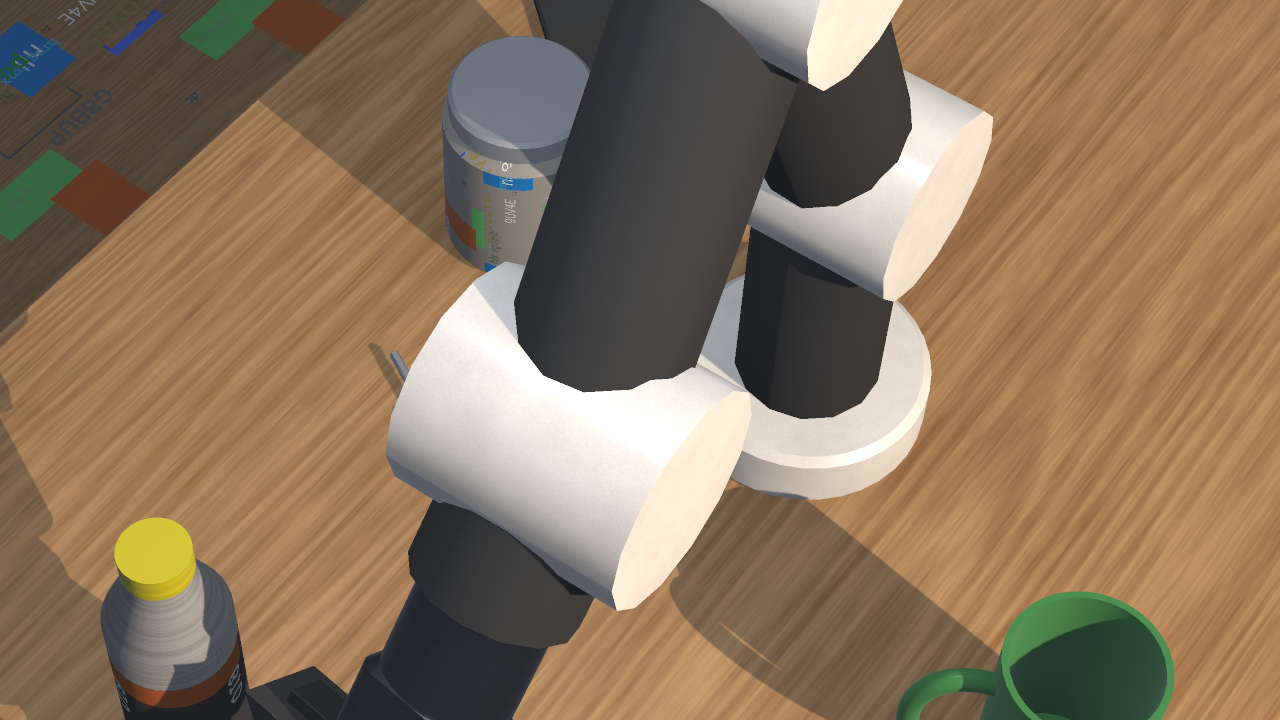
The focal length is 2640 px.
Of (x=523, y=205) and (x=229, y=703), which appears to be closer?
(x=229, y=703)

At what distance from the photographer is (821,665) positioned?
46.71 inches

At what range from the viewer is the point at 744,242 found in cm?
132.2

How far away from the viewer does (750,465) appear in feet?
4.003

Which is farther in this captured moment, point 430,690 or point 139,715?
point 139,715

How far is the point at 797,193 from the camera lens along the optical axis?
3.496ft

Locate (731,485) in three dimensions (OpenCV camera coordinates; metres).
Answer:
(0.043, 0.059, 1.240)

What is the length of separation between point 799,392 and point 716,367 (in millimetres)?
50

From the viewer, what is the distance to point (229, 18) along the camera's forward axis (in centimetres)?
237.8

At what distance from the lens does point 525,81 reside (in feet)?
4.068

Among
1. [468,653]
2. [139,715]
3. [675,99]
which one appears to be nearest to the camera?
[675,99]

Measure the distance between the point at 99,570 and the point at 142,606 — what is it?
178mm

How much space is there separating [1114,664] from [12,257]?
1.335 m

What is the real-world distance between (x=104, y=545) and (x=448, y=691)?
0.307 meters

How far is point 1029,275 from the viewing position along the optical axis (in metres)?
1.317

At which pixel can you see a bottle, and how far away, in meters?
(172, 630), 1.036 meters

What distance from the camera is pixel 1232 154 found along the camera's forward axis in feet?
4.486

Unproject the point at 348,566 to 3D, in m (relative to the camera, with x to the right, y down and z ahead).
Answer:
(-0.133, 0.095, 1.207)
